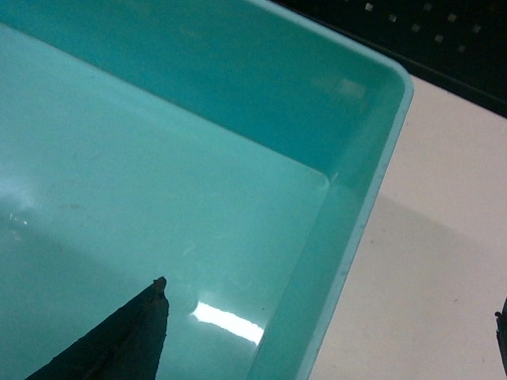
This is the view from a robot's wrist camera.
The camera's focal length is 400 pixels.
Question: Could you work out how far sideways the hand needs to shift to line up with the turquoise tub seen at <171, 126>? In cm, please. Round it. Reply in plain English.
Answer: Roughly 10 cm to the left.

Question: Along the approach vector, what's the offset from the TCP to the turquoise tub seen at <171, 126>? In cm, please. Round it. Reply in plain English.
Answer: 18 cm from the fingertips.

